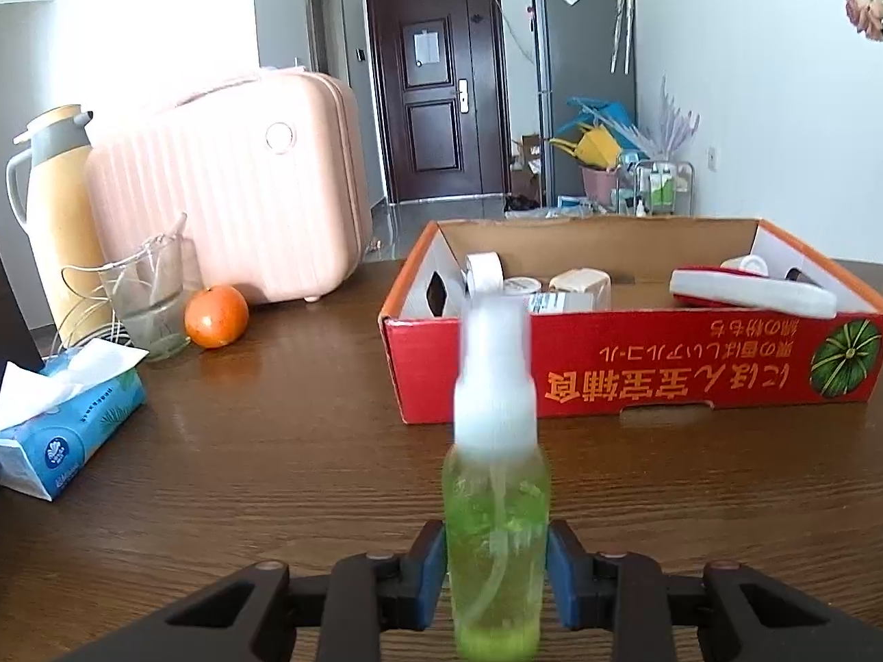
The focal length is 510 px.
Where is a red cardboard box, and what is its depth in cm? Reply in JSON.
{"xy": [651, 350], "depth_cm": 27.8}
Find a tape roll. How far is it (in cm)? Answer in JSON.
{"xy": [484, 270], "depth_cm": 43.3}
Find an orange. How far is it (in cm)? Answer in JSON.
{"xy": [218, 313], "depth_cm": 41.4}
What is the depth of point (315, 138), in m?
0.400
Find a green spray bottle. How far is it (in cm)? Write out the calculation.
Position in the image: (495, 468)
Edge pixels: (443, 482), (549, 482)
Span in pixels = 549 - 443 = 106 px
Real span ≈ 2.7 cm
Depth = focal length × real span / span in pixels = 510 × 2.7 / 106 = 13.0 cm
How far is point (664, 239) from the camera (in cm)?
46.3
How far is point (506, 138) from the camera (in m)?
4.198
